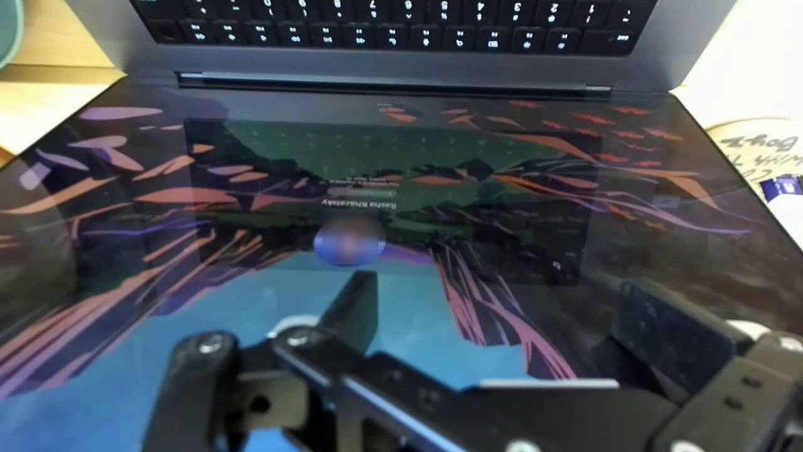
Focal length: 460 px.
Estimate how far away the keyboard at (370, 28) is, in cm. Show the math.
True size: about 27.7 cm
Edges: (148, 28), (642, 28)
Size in the image = 642 - 148 = 494 px
Distance = focal length * true size / size in the image = 460 * 27.7 / 494 = 25.8 cm
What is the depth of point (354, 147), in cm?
25.2
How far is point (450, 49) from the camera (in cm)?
26.6
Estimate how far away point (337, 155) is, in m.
0.25
